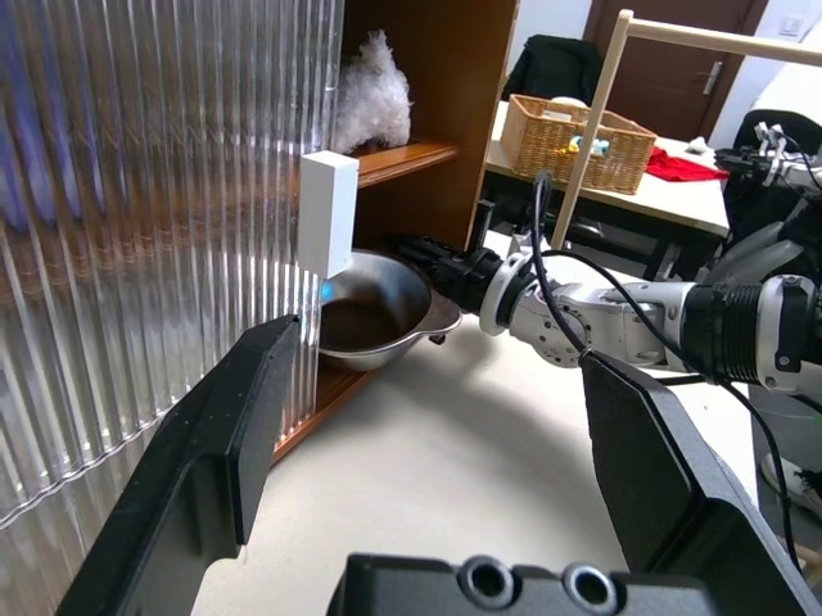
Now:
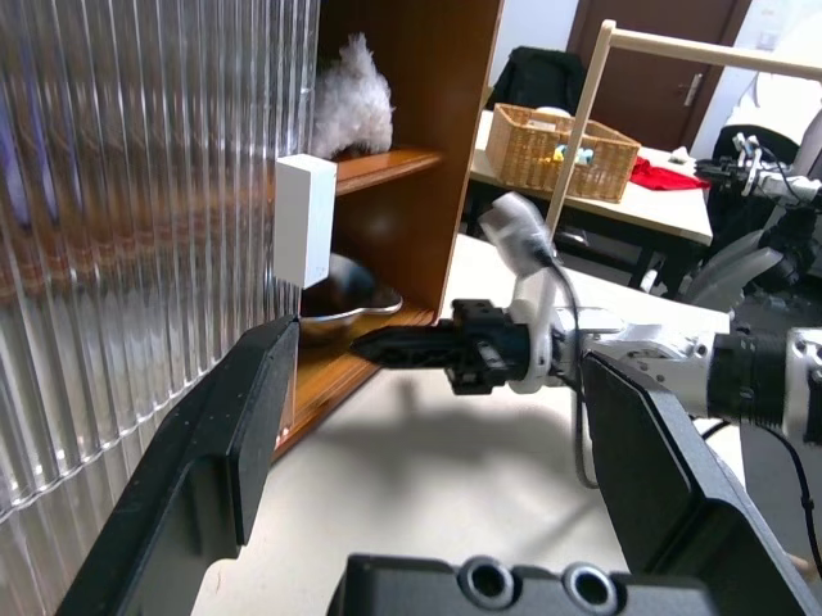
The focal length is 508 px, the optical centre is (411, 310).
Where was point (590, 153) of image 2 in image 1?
[605, 144]
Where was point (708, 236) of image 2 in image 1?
[724, 228]
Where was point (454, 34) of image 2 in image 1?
[471, 28]
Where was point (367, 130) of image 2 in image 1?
[386, 124]
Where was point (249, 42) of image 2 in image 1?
[278, 44]
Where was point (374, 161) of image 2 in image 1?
[392, 154]
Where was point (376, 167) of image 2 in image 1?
[395, 161]
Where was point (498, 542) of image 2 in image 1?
[512, 525]
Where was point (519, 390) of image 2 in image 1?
moved
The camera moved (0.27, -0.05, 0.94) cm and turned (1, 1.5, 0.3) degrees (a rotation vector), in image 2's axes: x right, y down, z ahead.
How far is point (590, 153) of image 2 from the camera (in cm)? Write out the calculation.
Match in image 1: (605, 144)
Lens distortion: small
With the camera's turn undone = (605, 144) rotated by (-1, -1.5, -0.3) degrees = (588, 154)
Disparity in x = 588 - 590 = -2 px, too small to triangulate
Estimated depth ~ 100.3 cm
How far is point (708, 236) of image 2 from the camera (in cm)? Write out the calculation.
Match in image 1: (724, 228)
Lens distortion: small
With the camera's turn undone = (724, 228) rotated by (-1, -1.5, -0.3) degrees = (705, 237)
Disparity in x = 705 - 708 = -3 px, too small to triangulate
Estimated depth ~ 98.9 cm
